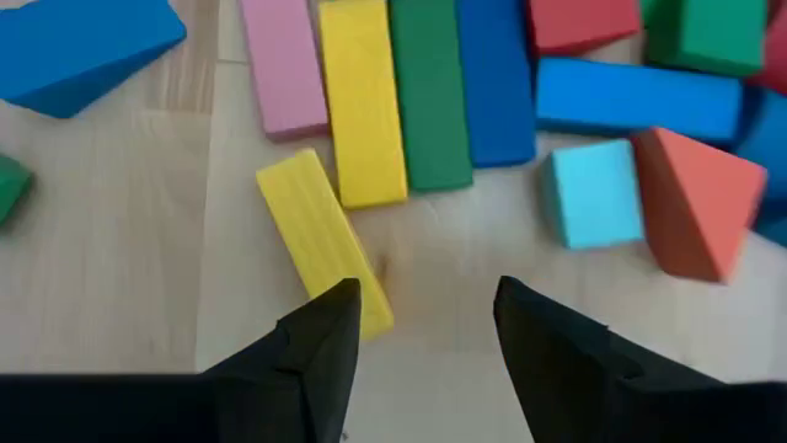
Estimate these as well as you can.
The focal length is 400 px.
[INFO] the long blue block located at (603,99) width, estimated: 24 mm.
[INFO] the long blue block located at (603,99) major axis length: 74 mm.
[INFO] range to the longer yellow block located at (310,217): 146 mm.
